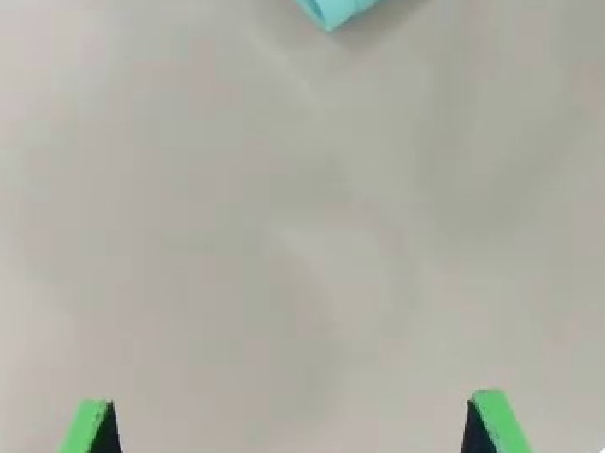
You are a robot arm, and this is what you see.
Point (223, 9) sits 33 centimetres from the camera.
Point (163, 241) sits 33 centimetres from the camera.
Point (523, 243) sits 33 centimetres from the camera.
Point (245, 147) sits 33 centimetres from the camera.
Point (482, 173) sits 33 centimetres from the camera.
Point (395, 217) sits 33 centimetres from the camera.
